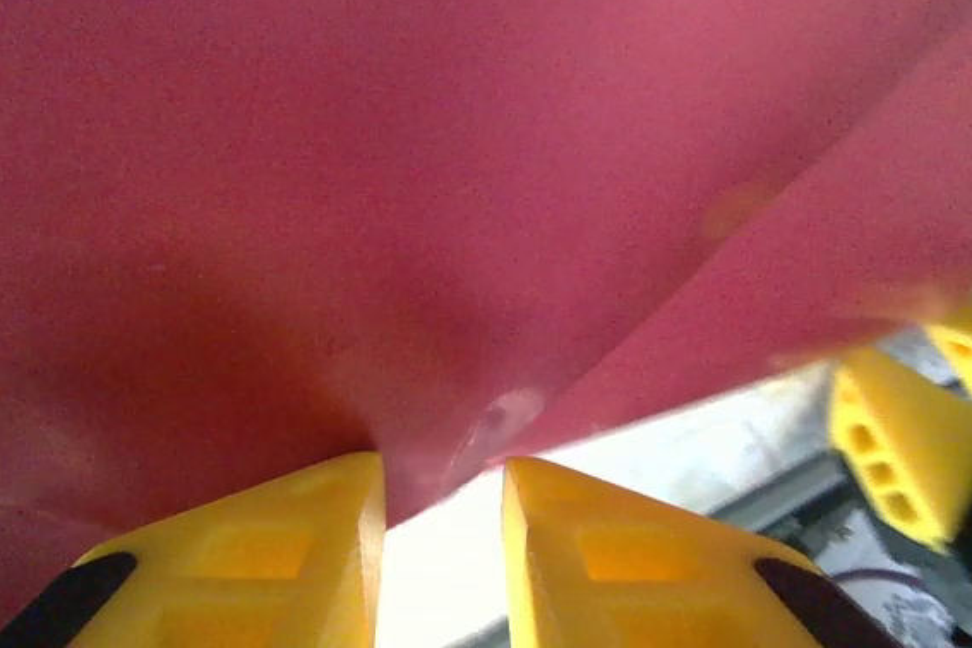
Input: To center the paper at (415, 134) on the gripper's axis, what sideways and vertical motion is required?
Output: Correction is 0.4 cm to the left and 4.4 cm up.
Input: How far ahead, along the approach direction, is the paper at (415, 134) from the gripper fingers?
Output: The paper at (415, 134): 2.1 cm.
